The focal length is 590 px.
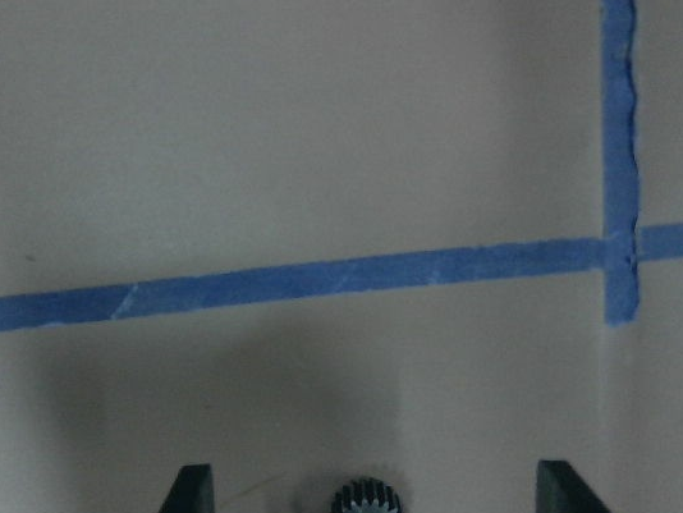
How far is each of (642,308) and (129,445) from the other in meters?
0.155

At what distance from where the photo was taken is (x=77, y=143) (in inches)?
6.26

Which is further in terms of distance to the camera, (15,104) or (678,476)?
(678,476)

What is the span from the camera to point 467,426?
0.578ft

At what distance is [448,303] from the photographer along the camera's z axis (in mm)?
169

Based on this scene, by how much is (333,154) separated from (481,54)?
0.047 m

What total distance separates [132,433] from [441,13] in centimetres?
14.6

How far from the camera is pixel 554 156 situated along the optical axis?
6.40 inches

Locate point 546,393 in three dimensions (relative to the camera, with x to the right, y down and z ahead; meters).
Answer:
(0.060, 0.040, 0.175)

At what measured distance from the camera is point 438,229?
0.542ft

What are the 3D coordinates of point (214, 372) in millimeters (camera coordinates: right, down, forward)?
(-37, 34, 171)

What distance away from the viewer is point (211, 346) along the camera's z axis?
170 mm

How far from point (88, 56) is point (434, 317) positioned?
11.7 centimetres

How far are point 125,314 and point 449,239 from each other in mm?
94

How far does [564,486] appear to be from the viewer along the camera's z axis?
13.3 cm

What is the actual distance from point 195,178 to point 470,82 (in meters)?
0.078

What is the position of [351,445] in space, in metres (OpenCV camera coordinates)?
(0.003, 0.057, 0.176)

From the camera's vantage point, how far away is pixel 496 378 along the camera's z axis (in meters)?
0.174

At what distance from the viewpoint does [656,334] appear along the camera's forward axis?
17.2 cm
